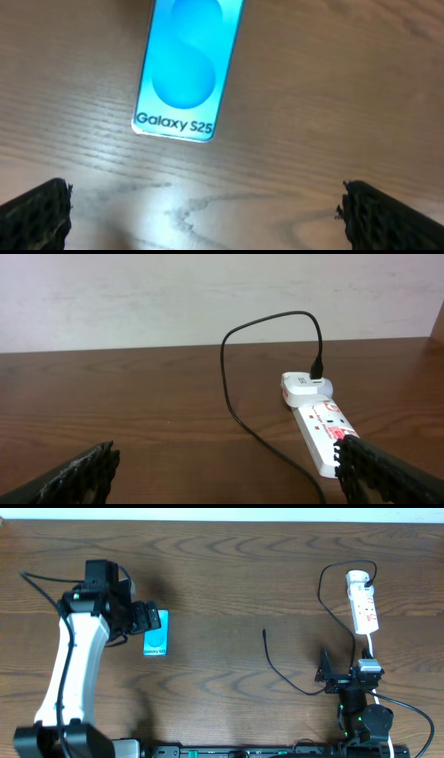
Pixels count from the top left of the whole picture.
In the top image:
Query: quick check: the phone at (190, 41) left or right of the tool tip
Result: left
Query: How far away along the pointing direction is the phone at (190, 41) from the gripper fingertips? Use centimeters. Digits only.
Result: 14.9
